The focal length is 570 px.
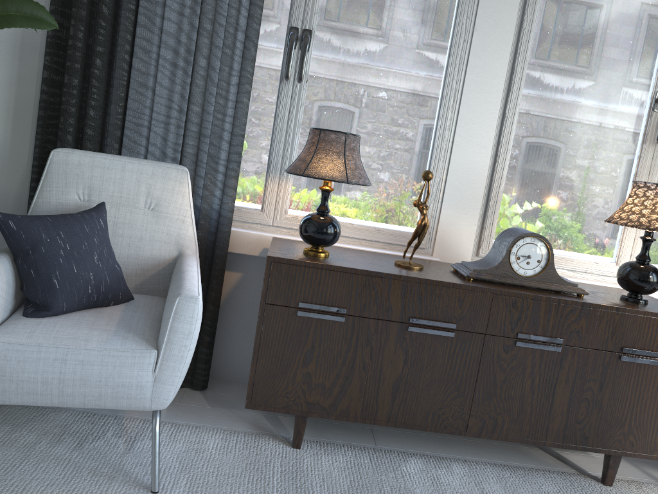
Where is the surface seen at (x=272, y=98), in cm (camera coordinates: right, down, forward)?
(-21, -47, 214)

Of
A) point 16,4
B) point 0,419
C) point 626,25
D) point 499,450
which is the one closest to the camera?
point 16,4

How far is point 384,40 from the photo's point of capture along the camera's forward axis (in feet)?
7.00

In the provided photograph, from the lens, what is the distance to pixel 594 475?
1948 millimetres

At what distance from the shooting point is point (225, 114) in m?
2.00

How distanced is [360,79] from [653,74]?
114 centimetres

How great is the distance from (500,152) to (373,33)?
0.66 m

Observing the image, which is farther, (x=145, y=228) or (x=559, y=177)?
(x=559, y=177)

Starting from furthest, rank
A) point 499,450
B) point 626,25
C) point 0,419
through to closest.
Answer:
point 626,25
point 499,450
point 0,419

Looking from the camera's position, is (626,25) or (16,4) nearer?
(16,4)

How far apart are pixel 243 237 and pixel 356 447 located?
32.6 inches

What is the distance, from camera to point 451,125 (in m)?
2.17

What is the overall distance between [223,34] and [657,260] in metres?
1.90

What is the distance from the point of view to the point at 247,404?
175 centimetres

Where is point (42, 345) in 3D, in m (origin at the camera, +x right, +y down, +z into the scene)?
(-0.69, 0.29, 1.37)

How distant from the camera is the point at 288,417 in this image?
202 centimetres

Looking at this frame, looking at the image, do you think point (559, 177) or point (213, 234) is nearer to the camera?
point (213, 234)

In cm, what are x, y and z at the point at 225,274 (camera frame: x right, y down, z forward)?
(-40, 20, 219)

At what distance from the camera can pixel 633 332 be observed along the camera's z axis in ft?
5.85

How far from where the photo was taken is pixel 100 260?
1627mm

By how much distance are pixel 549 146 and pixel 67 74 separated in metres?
1.77

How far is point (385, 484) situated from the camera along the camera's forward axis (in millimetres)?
1686

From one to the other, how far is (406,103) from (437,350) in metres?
0.94
